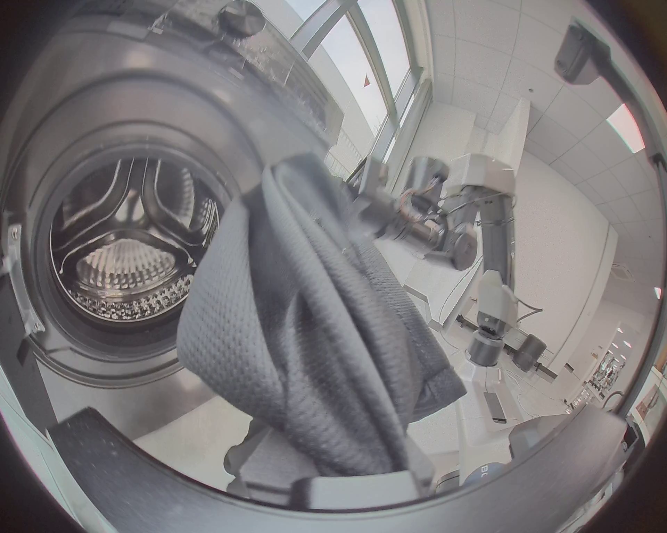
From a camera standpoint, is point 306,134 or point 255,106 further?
point 306,134

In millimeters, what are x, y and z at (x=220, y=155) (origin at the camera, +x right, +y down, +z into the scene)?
(-151, -148, 194)

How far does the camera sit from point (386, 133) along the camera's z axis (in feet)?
5.76

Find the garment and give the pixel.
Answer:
(312,332)

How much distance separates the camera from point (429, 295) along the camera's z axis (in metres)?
2.08

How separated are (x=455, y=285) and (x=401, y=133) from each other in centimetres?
190.6

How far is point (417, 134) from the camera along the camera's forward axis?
77.68 inches

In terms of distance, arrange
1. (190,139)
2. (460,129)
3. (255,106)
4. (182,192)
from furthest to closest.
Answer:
(460,129)
(182,192)
(255,106)
(190,139)

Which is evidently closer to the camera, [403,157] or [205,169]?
[205,169]

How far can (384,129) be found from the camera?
1.71m

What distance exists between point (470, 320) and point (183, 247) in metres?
2.95

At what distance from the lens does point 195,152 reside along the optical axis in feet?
0.53

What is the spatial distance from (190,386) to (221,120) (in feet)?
1.73

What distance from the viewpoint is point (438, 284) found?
197.9 centimetres

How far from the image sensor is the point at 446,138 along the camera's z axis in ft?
6.00

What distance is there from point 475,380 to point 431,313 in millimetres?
1834

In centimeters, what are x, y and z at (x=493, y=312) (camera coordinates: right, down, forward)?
(32.5, 9.4, 28.5)

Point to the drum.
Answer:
[124, 235]

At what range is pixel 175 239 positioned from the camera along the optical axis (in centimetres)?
42.2
